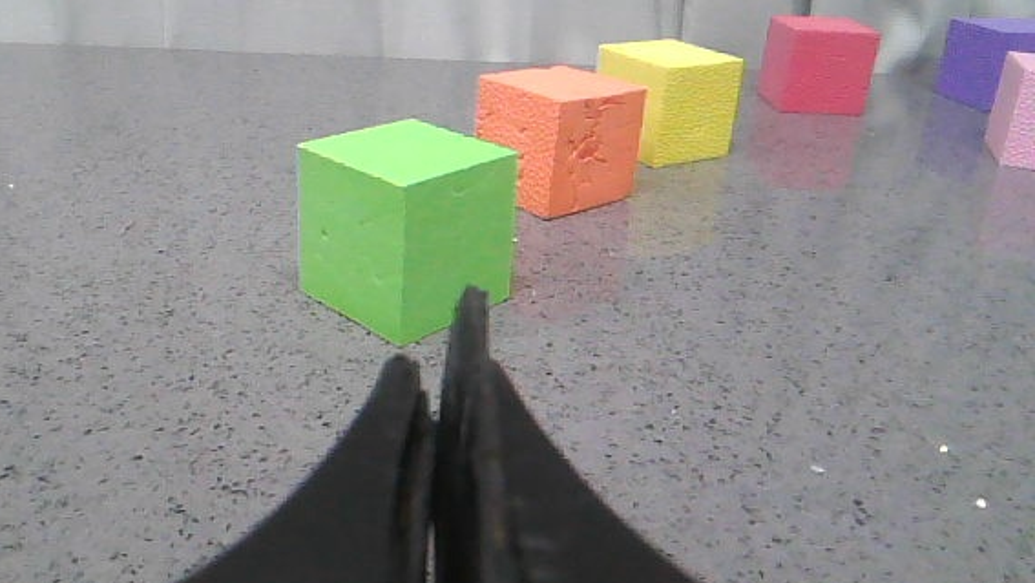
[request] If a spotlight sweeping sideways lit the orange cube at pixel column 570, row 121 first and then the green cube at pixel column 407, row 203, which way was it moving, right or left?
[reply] left
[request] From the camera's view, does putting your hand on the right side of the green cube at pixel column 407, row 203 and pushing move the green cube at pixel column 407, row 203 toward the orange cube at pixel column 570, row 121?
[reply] no
